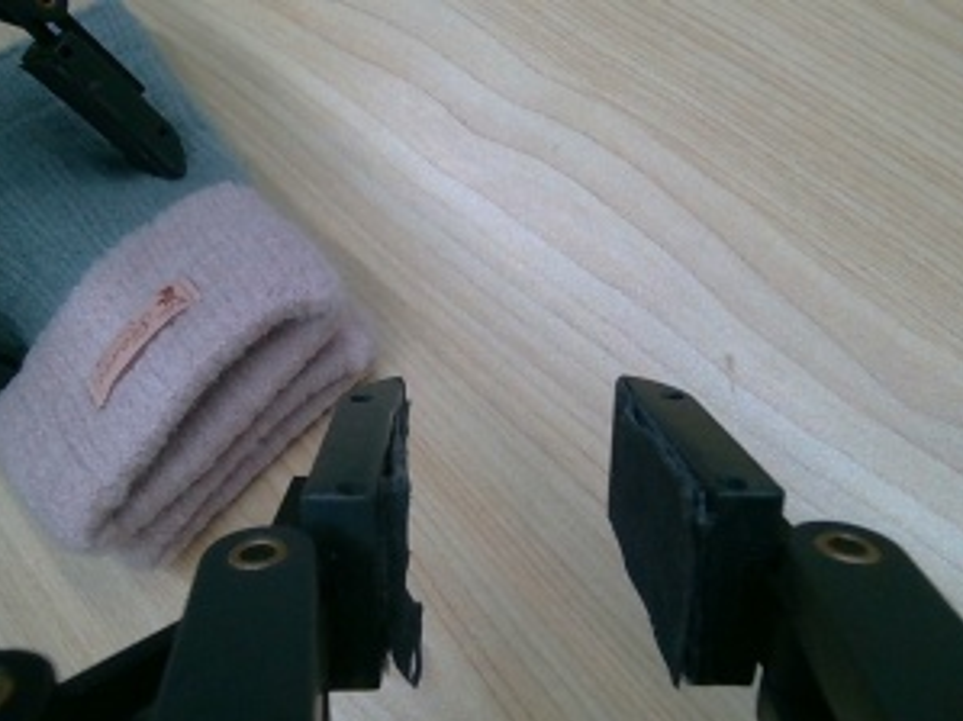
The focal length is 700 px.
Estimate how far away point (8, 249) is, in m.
0.18
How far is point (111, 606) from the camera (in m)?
0.17
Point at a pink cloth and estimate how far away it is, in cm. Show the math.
Pixel: (123, 471)
Edge pixels: (33, 508), (309, 242)
Size in pixels = sqrt((309 - 33)**2 + (508 - 242)**2) = 383 px
Physical size ~ 8.0 cm
Distance from the camera = focal length * physical size / size in pixels = 700 * 8.0 / 383 = 14.6 cm
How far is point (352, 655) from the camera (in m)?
0.07
